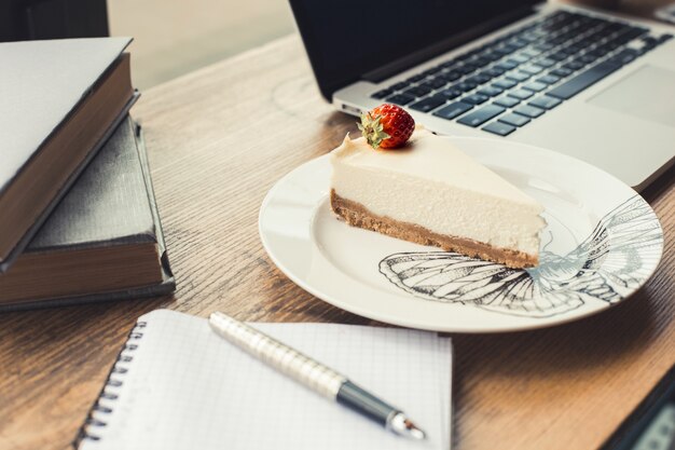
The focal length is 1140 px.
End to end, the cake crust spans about 12.3 centimetres.
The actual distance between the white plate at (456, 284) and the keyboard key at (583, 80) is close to 28.3 centimetres.
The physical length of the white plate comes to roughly 20.9 centimetres.
